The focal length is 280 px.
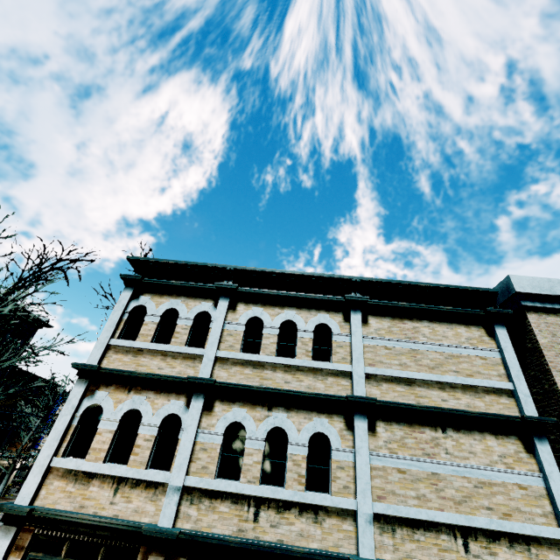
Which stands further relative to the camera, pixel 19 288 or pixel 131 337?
pixel 19 288

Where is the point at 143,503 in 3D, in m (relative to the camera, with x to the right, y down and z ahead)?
(-2.84, 4.63, 5.80)

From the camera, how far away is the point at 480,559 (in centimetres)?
532

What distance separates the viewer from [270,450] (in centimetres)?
648

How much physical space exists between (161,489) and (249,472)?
188cm

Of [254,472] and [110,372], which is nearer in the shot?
[254,472]

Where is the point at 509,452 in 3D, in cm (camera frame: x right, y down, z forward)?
(517, 389, 630)

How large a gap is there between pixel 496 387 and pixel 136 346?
9.40 meters

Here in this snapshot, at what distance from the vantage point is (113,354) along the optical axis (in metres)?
7.60

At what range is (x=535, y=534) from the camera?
5.46 m

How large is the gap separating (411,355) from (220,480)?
218 inches

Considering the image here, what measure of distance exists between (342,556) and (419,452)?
102 inches

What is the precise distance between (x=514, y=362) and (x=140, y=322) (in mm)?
10349

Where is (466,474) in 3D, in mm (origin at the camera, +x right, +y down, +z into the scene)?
(4040, 4210, 6055)

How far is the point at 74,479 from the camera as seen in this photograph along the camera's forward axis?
237 inches

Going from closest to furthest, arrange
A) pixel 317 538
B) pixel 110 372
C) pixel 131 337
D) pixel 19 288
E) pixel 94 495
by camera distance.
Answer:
pixel 317 538
pixel 94 495
pixel 110 372
pixel 131 337
pixel 19 288

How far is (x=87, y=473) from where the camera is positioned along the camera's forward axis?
6086 mm

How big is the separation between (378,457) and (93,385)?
7128 mm

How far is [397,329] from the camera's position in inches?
315

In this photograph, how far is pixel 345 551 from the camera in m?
5.38

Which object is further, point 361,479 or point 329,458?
point 329,458

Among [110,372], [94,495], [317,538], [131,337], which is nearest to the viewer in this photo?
[317,538]

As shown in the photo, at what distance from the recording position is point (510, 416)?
6.54 meters
